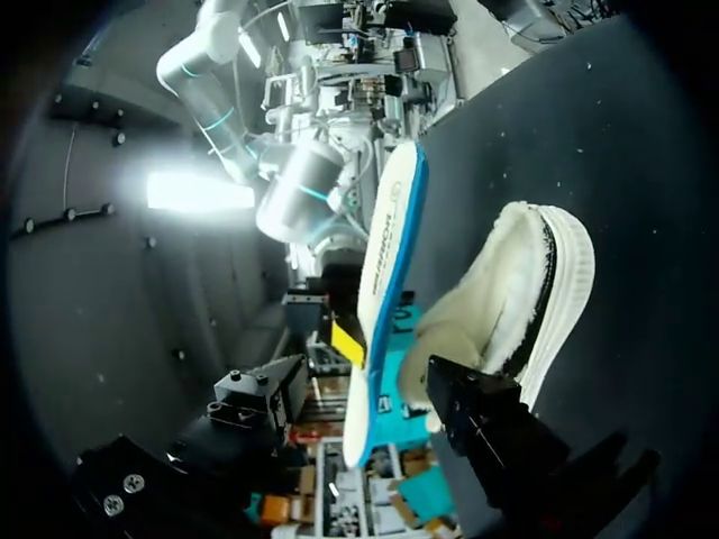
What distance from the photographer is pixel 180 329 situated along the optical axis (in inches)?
93.73

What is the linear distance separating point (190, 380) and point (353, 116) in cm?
468.2

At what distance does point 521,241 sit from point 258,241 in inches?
210.26

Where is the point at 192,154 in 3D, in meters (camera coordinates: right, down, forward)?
(-2.368, -1.664, 2.273)

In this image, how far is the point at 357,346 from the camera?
0.158 metres

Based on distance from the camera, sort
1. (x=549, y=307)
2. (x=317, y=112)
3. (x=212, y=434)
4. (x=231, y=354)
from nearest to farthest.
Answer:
(x=212, y=434), (x=549, y=307), (x=317, y=112), (x=231, y=354)

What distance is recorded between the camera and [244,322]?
164.09 inches

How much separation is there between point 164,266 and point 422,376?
3186mm

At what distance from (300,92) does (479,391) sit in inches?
79.13

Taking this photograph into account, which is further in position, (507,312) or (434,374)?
(507,312)

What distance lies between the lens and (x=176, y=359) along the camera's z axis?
223.3 cm

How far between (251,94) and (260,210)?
4895 mm

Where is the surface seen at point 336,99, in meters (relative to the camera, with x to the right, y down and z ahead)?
(-0.444, -2.649, 2.818)

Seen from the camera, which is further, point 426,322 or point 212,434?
point 426,322

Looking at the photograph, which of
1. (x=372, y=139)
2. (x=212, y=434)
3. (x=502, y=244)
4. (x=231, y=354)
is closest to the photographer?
(x=212, y=434)

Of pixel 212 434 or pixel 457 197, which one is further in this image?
pixel 457 197

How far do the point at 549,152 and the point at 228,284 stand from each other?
4.361 m

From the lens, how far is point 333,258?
0.283 metres

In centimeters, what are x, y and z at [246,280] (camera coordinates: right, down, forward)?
(-237.7, 7.9, 431.2)

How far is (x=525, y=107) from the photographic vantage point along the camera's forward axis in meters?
0.128

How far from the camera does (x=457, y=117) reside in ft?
0.825

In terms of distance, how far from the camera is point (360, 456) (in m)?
0.131

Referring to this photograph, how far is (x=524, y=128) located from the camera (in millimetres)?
140
